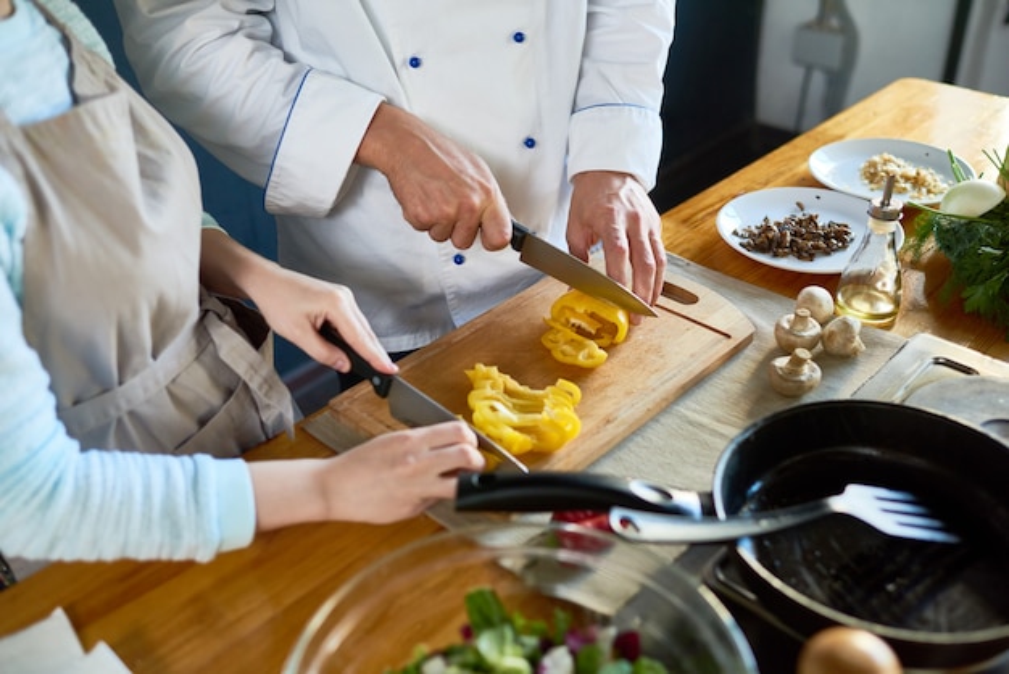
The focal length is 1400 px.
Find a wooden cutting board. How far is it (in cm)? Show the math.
Position in the image: (603, 387)
Endpoints: (329, 403), (751, 339)
Apparent span = √((751 - 329)² + (403 - 339)²) = 427 px
Actual span ≈ 44.9 cm
Depth = focal length × actual span / apparent span = 1400 × 44.9 / 427 = 147.2 cm
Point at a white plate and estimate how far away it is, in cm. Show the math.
Position in the image: (787, 207)
Endpoints: (716, 216), (903, 231)
Apparent span = √((903 - 716)² + (231 - 216)²) = 188 px
Actual span ≈ 23.5 cm
Depth = focal length × actual span / apparent span = 1400 × 23.5 / 188 = 175.0 cm
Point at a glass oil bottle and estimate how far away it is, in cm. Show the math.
Position in the image: (874, 268)
Endpoints: (864, 323), (892, 176)
Apparent span = √((892 - 864)² + (323 - 176)²) = 150 px
Actual span ≈ 16.2 cm
Depth = focal length × actual span / apparent span = 1400 × 16.2 / 150 = 151.2 cm
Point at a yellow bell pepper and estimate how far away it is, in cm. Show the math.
Position in the image: (523, 411)
Endpoints: (469, 394), (581, 429)
Apparent span = √((581 - 469)² + (429 - 394)²) = 117 px
Actual span ≈ 11.3 cm
Depth = focal length × actual span / apparent span = 1400 × 11.3 / 117 = 135.2 cm
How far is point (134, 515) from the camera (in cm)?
114.6
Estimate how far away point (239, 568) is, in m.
1.233
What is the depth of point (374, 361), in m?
1.325
